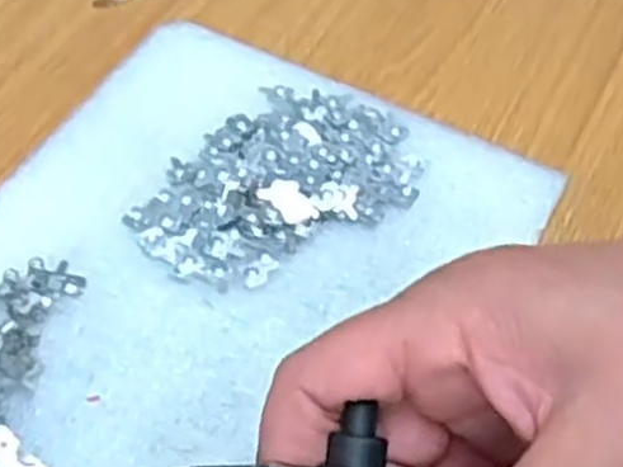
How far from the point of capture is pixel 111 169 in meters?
0.38

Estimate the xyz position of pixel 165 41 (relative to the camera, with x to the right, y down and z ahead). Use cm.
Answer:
(-6.4, -8.4, 43.0)

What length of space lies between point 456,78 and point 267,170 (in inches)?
4.17

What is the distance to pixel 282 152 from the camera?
0.38m

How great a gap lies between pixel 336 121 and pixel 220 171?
54 millimetres

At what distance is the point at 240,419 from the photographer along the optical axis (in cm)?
31.1

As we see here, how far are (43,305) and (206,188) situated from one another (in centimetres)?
7.6

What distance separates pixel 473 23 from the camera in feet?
1.49

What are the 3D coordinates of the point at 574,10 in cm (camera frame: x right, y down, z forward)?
(12.3, -10.4, 46.5)

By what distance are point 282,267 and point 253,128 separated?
0.229 ft

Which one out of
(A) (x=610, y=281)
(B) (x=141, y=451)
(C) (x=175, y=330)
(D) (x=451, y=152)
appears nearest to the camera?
(A) (x=610, y=281)

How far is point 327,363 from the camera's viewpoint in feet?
0.73

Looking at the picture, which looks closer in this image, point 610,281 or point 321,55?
point 610,281

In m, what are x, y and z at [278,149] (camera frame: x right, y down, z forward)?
(-0.013, -0.033, 0.380)

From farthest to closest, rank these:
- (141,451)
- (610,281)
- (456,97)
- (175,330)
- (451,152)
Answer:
1. (456,97)
2. (451,152)
3. (175,330)
4. (141,451)
5. (610,281)

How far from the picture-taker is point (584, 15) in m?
0.46

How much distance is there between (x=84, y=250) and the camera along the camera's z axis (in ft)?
1.16

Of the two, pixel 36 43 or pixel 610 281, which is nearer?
pixel 610 281

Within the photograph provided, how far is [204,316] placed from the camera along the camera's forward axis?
1.102 feet

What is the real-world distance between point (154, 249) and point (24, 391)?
71 mm

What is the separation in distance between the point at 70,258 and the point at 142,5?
6.00 inches

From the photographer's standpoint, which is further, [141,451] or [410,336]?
[141,451]

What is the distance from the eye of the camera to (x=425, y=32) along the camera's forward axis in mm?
443
